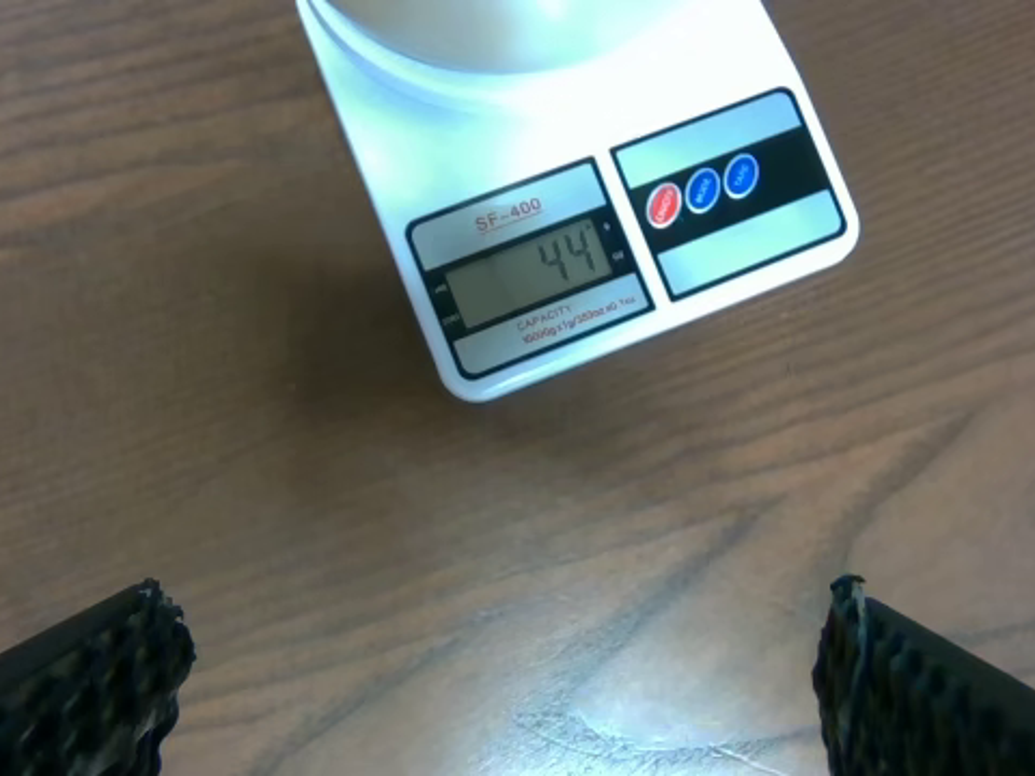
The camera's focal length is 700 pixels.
Prompt: What is the longest dimension of the display at pixel [557, 261], in mm?
Response: 50 mm

